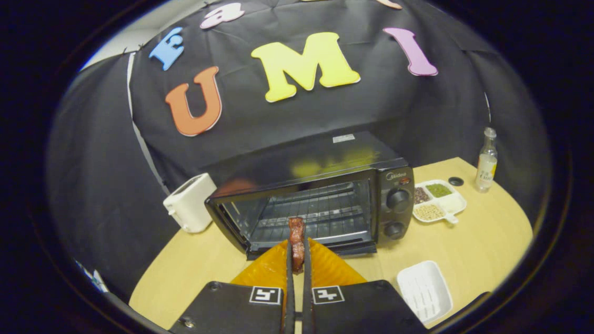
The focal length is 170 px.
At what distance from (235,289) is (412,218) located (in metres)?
0.393

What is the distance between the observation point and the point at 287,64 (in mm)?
522

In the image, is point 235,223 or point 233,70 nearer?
point 235,223

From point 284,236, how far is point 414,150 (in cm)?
57.9

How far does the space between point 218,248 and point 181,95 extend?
72.8 cm

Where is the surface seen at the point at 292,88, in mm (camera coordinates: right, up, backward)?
(-17, 317, -548)

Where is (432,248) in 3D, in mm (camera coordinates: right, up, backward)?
(259, -171, -214)

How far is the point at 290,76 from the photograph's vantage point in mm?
536

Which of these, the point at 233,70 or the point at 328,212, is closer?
the point at 328,212

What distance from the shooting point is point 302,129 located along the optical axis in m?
0.587

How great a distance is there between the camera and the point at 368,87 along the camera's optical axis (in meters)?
0.505

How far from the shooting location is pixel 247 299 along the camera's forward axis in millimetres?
53

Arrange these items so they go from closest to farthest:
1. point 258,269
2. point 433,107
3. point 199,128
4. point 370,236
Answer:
point 258,269 → point 370,236 → point 433,107 → point 199,128

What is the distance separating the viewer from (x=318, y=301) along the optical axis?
0.053 meters

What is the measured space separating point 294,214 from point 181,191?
0.429m

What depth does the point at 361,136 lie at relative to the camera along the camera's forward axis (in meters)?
0.363

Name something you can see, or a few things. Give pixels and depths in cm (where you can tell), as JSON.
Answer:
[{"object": "small clear bottle", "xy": [486, 161]}, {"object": "dark cap", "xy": [455, 181]}, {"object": "wooden table", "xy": [484, 245]}, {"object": "orange plate", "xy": [269, 269], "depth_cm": 8.8}, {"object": "white toaster", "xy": [190, 201], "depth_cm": 46.9}, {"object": "white rectangular tray", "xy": [425, 290]}]

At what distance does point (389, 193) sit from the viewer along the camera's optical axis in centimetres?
21.1
